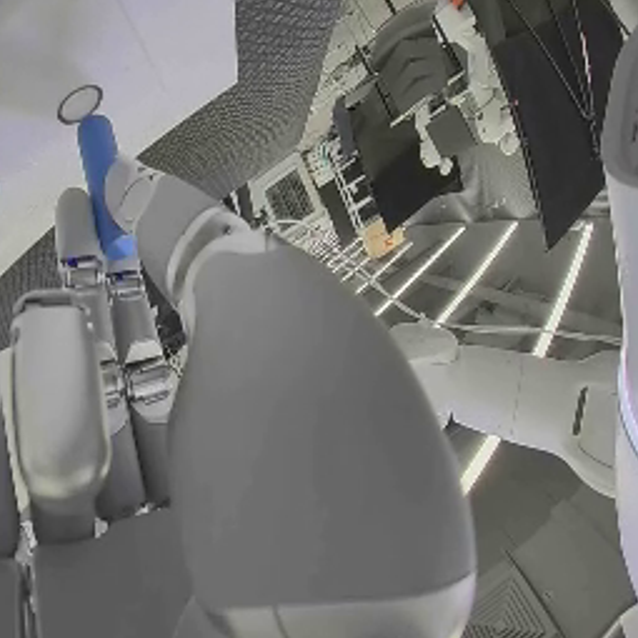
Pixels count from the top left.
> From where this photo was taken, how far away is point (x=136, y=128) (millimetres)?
156 mm
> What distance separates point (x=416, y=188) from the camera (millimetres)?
2700 mm
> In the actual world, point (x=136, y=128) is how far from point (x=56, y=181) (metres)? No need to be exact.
0.05 m
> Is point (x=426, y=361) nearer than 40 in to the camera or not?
yes
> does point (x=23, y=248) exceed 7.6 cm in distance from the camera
yes
